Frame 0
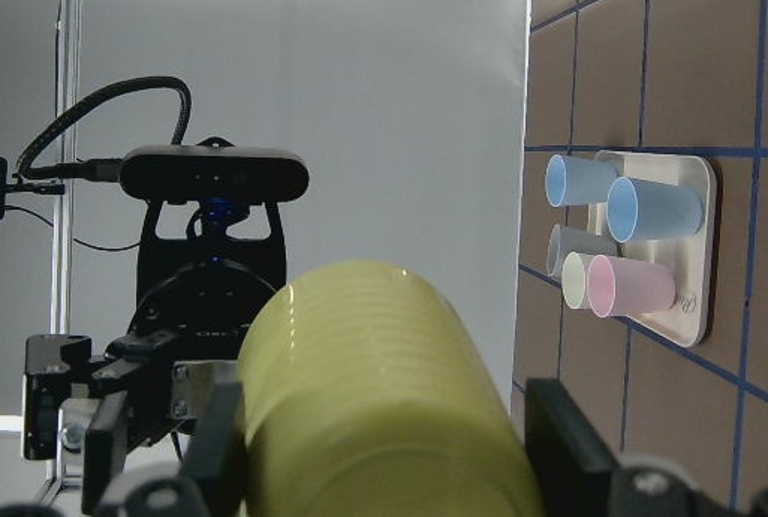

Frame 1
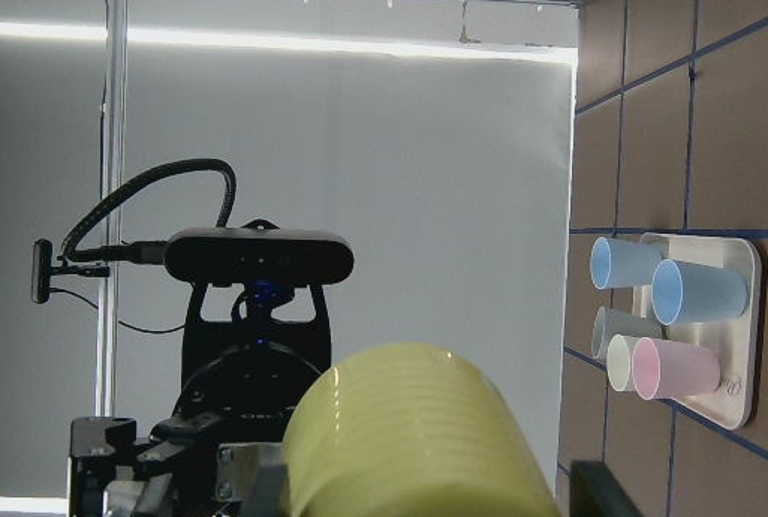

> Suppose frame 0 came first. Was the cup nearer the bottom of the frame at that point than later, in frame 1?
No
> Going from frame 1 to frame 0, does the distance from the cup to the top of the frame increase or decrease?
Decrease
